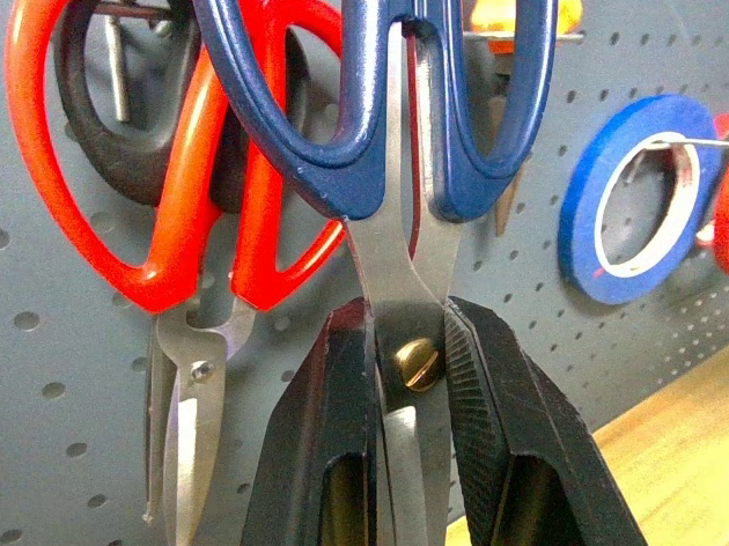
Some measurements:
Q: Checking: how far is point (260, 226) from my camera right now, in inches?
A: 4.5 in
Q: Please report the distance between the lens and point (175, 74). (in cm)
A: 10.6 cm
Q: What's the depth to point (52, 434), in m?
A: 0.138 m
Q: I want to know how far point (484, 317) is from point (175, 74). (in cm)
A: 8.9 cm
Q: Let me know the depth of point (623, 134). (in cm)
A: 21.3 cm
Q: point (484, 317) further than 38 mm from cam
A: yes
